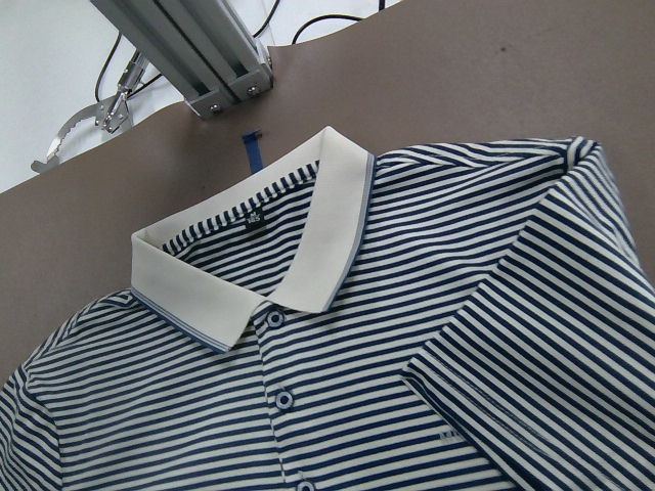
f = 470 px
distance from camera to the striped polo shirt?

The depth is 28.9 centimeters.

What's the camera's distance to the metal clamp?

Depth: 54.6 centimeters.

